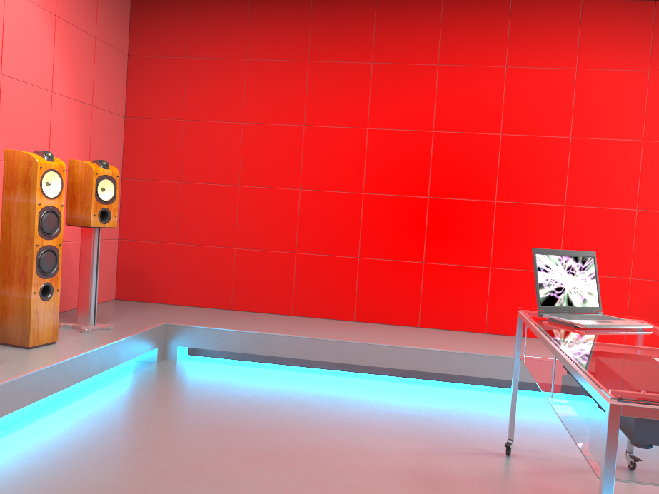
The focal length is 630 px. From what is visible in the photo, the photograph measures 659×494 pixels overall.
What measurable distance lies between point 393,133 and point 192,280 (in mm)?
1993

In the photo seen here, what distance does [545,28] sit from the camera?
182 inches

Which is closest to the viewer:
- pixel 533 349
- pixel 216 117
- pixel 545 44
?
pixel 533 349

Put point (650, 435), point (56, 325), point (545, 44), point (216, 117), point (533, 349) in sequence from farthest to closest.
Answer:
point (216, 117), point (545, 44), point (533, 349), point (56, 325), point (650, 435)

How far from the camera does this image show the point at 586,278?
2.73m

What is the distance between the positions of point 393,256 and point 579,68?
6.34 ft

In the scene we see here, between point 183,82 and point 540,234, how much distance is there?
3.02 meters

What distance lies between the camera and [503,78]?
469 centimetres

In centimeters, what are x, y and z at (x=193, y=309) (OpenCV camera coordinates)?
(-108, 49, 501)

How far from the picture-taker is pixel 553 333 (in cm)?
223

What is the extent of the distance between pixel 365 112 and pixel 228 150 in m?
1.14

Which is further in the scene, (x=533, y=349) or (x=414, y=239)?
(x=414, y=239)

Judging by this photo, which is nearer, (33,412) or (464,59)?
(33,412)

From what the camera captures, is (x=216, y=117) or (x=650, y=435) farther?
(x=216, y=117)

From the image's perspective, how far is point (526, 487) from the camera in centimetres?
259

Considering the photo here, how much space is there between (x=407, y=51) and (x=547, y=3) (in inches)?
42.0

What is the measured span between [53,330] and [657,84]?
4.32 metres

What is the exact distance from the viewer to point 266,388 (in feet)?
12.4

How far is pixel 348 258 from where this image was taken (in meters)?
4.93

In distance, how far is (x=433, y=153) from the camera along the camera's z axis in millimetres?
4790

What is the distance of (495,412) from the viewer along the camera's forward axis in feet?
11.8

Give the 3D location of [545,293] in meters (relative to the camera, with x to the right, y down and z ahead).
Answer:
(0.90, 0.20, 2.64)

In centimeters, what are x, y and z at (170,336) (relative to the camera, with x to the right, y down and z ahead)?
(-108, 61, 434)
